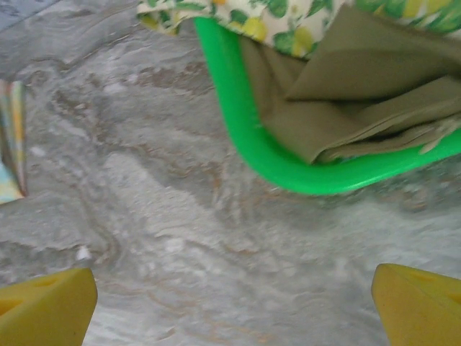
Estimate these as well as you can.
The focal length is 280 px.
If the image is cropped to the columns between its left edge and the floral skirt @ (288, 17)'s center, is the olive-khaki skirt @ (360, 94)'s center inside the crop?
No.
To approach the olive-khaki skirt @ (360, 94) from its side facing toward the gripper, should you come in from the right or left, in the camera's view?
Left.
